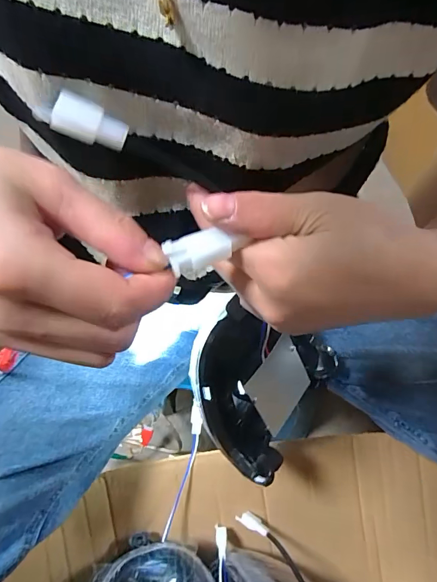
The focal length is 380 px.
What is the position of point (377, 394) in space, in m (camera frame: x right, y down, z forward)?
(0.150, 0.097, 0.356)

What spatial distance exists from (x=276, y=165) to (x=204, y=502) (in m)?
0.363

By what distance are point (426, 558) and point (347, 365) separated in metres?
0.224

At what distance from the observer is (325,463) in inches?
16.08

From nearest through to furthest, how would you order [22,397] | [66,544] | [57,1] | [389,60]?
[57,1] < [389,60] < [22,397] < [66,544]

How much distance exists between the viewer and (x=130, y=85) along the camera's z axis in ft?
0.612

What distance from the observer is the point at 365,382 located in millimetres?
365

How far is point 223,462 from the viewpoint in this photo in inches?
16.36

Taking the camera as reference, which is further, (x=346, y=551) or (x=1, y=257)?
(x=346, y=551)

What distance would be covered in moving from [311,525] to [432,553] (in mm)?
124

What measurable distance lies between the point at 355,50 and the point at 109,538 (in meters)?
0.474

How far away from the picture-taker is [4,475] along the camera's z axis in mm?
296

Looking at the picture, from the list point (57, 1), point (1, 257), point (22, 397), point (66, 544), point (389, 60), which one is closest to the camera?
point (1, 257)

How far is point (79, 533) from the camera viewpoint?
39.2 cm

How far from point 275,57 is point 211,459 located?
1.237 ft

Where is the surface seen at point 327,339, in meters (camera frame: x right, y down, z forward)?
(0.111, 0.049, 0.385)

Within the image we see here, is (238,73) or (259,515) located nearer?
(238,73)

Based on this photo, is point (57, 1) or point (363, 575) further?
point (363, 575)

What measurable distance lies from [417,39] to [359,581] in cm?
50.3

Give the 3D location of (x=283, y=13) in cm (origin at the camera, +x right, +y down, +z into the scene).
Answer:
(2.7, -11.4, 15.8)

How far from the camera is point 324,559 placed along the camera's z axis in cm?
42.1

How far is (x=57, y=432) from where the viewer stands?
1.075ft

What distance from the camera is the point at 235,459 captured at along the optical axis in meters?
0.301
